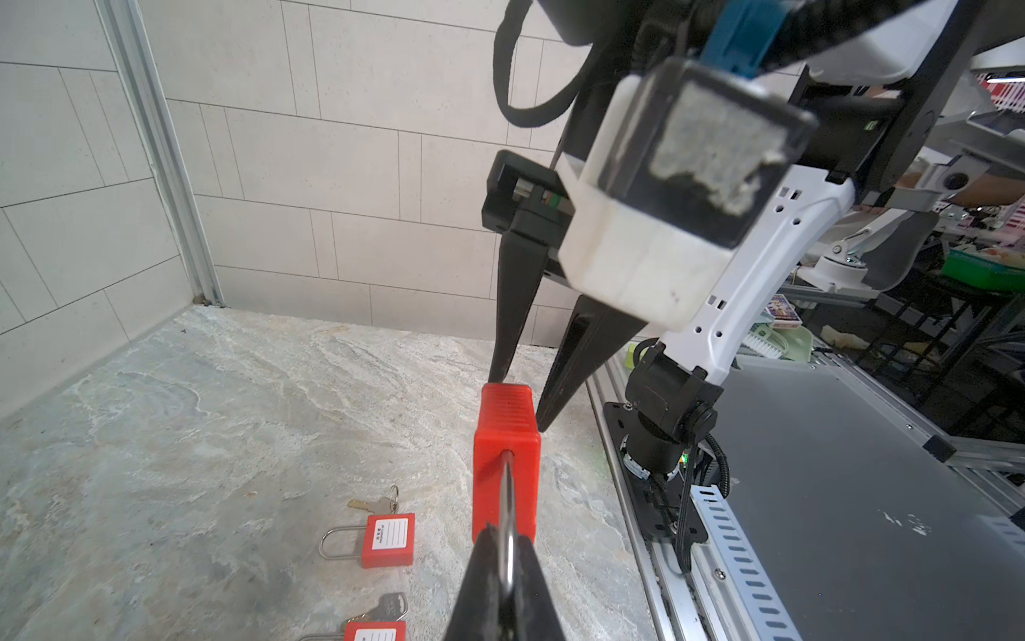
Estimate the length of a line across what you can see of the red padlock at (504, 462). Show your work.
Actual size ~ 2.0 cm
Opposite edges: (473, 461), (539, 464)
Apparent size = sqrt((539 - 473)**2 + (464 - 461)**2) = 66 px
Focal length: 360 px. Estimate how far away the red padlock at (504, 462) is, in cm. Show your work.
Distance = focal length * actual size / apparent size = 360 * 2.0 / 66 = 10.9 cm
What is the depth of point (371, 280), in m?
0.701
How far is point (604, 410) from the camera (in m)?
0.536
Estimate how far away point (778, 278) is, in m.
0.333
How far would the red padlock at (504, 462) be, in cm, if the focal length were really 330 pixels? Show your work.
Distance = focal length * actual size / apparent size = 330 * 2.0 / 66 = 10.0 cm
